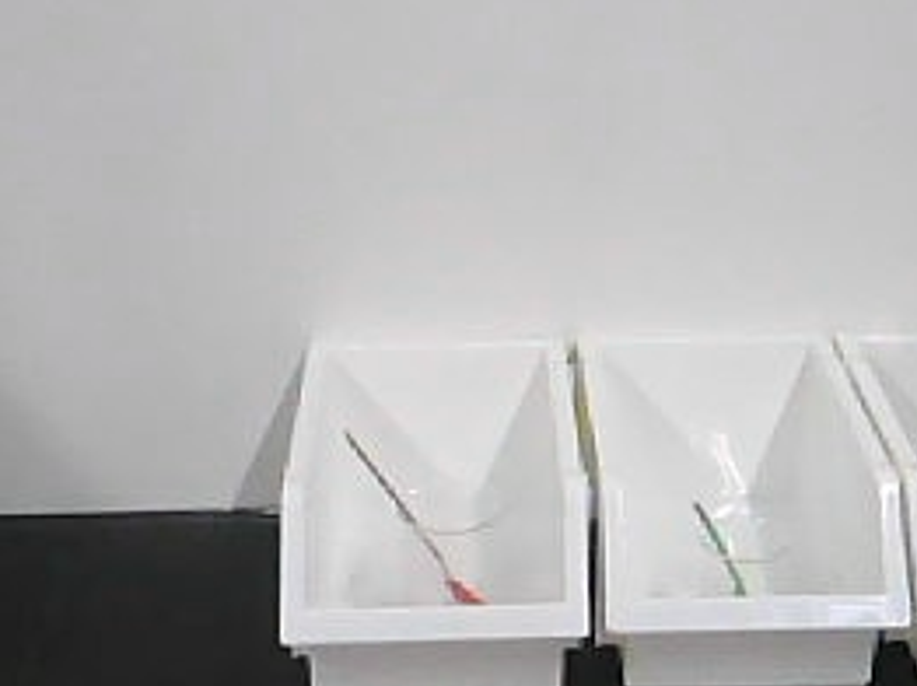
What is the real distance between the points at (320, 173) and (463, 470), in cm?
20.4
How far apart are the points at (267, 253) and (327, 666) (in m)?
0.266
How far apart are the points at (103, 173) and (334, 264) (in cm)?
14.1
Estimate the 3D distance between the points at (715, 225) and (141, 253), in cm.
33.8
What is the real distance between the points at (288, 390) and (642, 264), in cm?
22.7
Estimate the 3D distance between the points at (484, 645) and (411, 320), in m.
0.247
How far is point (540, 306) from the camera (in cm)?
103.9
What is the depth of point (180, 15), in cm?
95.1
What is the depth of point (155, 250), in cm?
100.6
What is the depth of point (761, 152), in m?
0.999
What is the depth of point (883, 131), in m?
0.996
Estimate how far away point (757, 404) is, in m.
1.051
